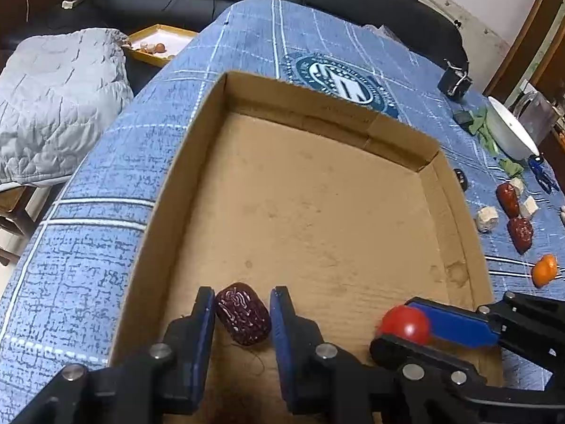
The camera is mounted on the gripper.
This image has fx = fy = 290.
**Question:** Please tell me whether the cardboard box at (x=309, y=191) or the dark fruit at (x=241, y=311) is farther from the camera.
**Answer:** the cardboard box

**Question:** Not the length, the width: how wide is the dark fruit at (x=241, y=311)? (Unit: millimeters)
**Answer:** 18 mm

